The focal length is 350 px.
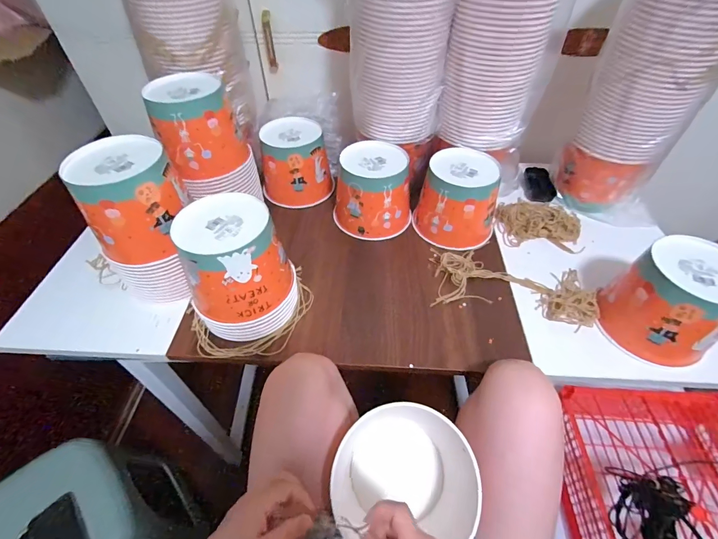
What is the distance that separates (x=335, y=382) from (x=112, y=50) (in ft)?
3.922

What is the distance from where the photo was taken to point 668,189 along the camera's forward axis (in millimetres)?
1179

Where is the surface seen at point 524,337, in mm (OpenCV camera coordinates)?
(267, 110, 573)

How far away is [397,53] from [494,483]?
0.671m

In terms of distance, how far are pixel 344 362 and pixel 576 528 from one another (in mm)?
653

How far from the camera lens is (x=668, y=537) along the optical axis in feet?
2.035

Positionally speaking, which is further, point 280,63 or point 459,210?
point 280,63

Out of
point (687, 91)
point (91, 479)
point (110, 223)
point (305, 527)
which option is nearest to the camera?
point (305, 527)

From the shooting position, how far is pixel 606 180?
686 millimetres

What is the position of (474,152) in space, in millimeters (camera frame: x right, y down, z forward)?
(222, -225, 682)

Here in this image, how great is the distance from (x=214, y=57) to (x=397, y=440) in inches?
29.38

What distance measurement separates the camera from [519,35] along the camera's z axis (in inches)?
22.97

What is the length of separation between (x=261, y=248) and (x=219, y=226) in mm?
75

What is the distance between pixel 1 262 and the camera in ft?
2.688

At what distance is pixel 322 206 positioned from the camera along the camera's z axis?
796 millimetres

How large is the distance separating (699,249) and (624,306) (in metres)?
0.133

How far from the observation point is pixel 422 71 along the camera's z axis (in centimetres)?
64.5

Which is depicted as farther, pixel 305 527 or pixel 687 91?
pixel 687 91

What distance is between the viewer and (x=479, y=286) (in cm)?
63.3

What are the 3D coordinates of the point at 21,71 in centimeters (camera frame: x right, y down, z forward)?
(-81.3, -47.8, 85.5)

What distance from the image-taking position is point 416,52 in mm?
625

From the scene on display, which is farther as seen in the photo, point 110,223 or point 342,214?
point 342,214

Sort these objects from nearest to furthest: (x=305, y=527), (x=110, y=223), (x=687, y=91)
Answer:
(x=305, y=527) → (x=110, y=223) → (x=687, y=91)
